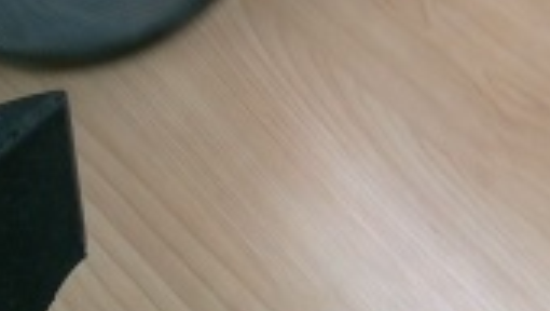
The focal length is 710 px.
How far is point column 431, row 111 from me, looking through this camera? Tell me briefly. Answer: Its depth is about 12.7 in.
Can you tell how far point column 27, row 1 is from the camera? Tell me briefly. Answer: Close to 12.5 in.
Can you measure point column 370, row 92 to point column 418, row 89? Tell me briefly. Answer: 0.9 in
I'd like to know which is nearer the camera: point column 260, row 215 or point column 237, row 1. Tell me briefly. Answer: Point column 260, row 215 is closest.
